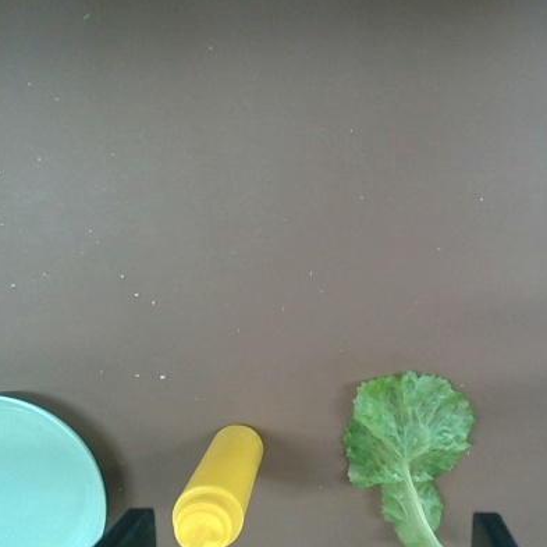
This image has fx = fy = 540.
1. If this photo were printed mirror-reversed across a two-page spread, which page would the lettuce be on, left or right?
left
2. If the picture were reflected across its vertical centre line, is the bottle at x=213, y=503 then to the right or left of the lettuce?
right
